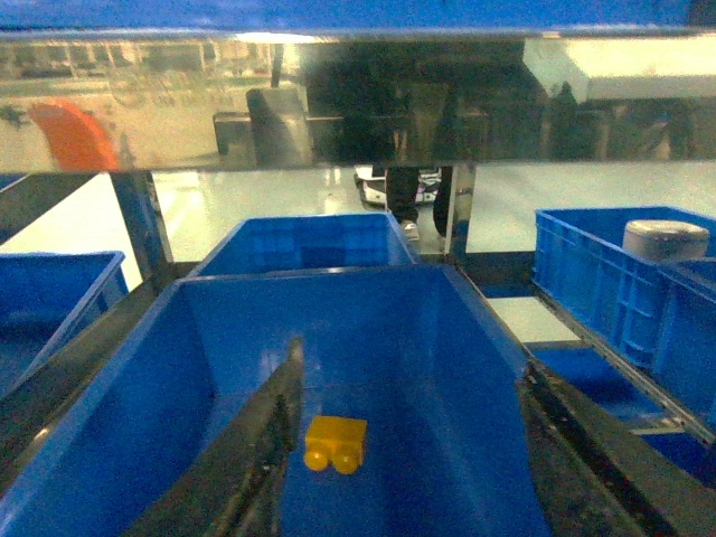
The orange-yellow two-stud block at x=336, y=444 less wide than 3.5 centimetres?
Nope

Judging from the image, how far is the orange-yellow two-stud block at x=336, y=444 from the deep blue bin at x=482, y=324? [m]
0.205 metres

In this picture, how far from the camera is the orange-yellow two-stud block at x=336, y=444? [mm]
490 millimetres

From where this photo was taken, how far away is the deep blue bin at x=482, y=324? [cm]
44.5 centimetres

